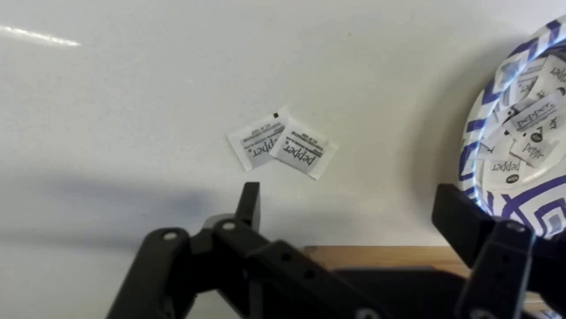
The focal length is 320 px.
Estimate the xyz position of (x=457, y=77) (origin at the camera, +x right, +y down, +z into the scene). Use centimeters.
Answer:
(11.0, -5.4, 20.8)

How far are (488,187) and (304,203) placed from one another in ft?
0.462

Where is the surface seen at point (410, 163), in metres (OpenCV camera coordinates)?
(0.086, 0.002, 0.224)

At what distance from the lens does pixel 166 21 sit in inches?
6.33

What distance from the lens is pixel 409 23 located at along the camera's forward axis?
18.8 cm

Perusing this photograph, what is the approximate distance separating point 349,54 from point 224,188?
0.357ft

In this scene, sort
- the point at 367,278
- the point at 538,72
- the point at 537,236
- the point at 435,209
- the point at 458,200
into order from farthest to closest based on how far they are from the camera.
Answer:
1. the point at 538,72
2. the point at 435,209
3. the point at 458,200
4. the point at 537,236
5. the point at 367,278

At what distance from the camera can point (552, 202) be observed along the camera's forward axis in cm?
23.9

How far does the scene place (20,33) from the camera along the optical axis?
5.89 inches

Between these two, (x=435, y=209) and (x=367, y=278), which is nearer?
(x=367, y=278)

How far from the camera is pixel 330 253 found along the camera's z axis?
22.6 centimetres

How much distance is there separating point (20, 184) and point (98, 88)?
0.068m

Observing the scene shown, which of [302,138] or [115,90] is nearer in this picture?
[115,90]

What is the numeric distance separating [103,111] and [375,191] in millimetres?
174

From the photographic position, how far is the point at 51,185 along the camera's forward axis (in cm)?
17.7

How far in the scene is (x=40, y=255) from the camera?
7.45 inches

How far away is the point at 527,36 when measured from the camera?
209 mm

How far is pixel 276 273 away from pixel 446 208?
0.324ft

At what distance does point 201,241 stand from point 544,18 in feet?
0.806

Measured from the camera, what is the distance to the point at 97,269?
0.657ft

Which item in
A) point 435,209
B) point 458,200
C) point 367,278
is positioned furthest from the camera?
point 435,209

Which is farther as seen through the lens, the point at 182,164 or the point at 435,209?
the point at 182,164

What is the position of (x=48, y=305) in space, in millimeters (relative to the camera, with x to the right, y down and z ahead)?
(-147, 90, 202)
